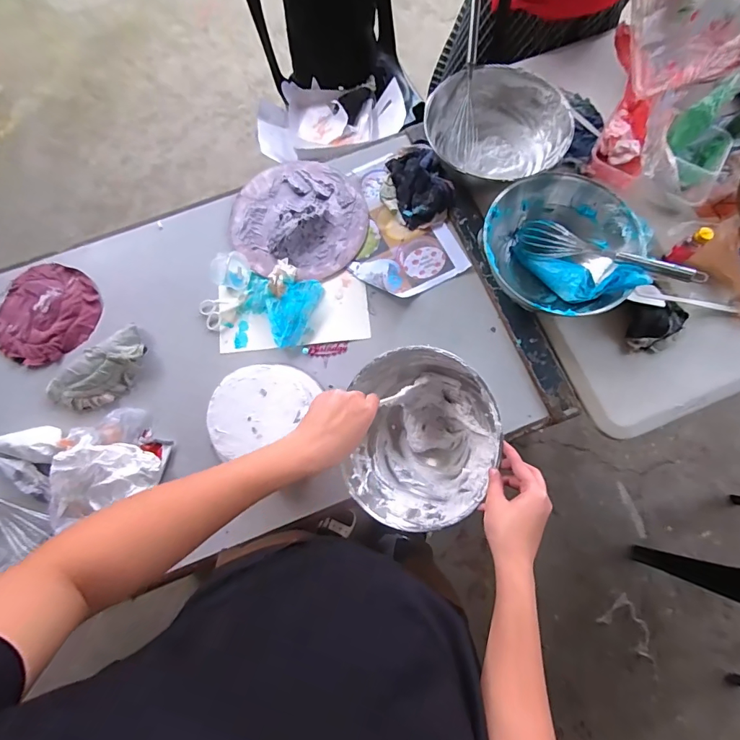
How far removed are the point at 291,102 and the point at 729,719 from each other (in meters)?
2.05

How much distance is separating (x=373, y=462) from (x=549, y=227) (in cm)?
47.0

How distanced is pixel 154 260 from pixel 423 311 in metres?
0.47

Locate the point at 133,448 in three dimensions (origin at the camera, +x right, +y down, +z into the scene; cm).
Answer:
(-37.2, 12.3, 66.1)

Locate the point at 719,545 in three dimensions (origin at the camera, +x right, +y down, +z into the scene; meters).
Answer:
(1.024, 0.515, 1.234)

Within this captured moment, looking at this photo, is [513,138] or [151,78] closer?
[513,138]

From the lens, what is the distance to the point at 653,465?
1289 mm

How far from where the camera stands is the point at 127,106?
5.013 ft

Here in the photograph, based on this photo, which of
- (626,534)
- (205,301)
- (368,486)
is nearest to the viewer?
(368,486)

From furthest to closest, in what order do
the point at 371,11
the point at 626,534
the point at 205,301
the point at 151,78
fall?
the point at 151,78 → the point at 626,534 → the point at 371,11 → the point at 205,301

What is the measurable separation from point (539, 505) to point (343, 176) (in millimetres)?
640

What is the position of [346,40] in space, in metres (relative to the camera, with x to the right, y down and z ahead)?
(-0.063, -0.886, 1.133)

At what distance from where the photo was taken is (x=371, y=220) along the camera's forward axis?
756 millimetres

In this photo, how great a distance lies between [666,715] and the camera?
1.15 metres

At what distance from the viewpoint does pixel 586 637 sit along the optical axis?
3.840ft

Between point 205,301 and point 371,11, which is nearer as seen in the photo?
point 205,301

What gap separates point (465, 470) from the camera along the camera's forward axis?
591mm

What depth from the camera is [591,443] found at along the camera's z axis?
1.30 metres

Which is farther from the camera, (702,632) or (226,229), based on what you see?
(702,632)

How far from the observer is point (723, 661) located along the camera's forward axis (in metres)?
1.17

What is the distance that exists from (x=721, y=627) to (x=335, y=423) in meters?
1.45

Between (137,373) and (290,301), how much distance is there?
28.0 centimetres

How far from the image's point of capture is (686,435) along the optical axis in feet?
4.16
